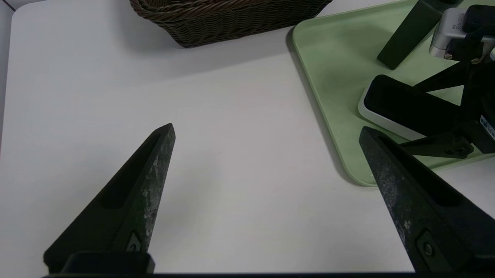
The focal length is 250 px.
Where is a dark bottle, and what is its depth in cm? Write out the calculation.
Position in the image: (406, 36)
Endpoints: (406, 15), (426, 35)
Apparent size = sqrt((426 - 406)**2 + (35 - 15)**2) = 28 px
Real size ~ 3.4 cm
Depth = focal length * real size / apparent size = 250 * 3.4 / 28 = 30.4 cm
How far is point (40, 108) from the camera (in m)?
0.35
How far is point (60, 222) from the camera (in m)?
0.30
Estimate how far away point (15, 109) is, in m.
0.35
